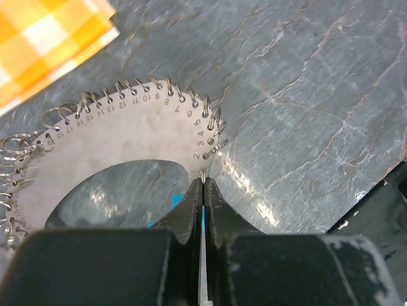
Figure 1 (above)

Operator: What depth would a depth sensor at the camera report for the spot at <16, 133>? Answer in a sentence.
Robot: The spot at <16, 133> sits about 7.5 inches away.
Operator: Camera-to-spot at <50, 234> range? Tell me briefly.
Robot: Estimated at 1.3 inches.
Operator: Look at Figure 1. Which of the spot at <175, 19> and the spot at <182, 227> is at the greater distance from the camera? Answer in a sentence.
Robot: The spot at <175, 19> is the more distant one.
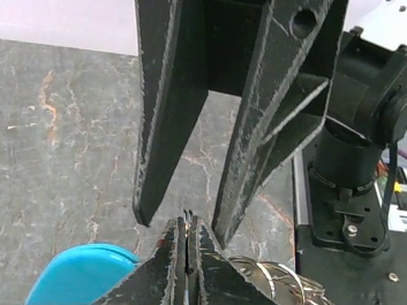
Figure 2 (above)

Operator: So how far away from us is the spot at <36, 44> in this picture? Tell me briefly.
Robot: Depth: 27.6 inches.
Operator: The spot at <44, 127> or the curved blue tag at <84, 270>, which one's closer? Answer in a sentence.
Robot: I'd say the curved blue tag at <84, 270>.
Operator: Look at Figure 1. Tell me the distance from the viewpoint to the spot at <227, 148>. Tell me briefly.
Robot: Roughly 8.8 inches.
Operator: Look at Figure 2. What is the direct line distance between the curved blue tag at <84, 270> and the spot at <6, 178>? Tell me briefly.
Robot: ~12.5 inches
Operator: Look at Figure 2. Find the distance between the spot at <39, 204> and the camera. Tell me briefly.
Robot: About 16.4 inches.
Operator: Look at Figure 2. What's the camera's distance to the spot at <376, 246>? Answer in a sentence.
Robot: Its depth is about 15.6 inches.
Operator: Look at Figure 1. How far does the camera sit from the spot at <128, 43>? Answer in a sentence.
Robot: The depth is 8.1 inches.
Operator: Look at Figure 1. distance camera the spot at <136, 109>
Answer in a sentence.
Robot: The camera is 7.8 inches from the spot at <136, 109>.
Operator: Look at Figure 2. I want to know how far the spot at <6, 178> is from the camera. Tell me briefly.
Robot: 17.4 inches or so.
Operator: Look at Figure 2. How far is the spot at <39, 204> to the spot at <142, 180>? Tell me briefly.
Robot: About 11.3 inches apart.
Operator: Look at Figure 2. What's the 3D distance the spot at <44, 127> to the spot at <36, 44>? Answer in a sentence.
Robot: The distance is about 9.5 inches.
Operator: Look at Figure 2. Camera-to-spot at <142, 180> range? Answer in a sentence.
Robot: Its depth is about 6.5 inches.
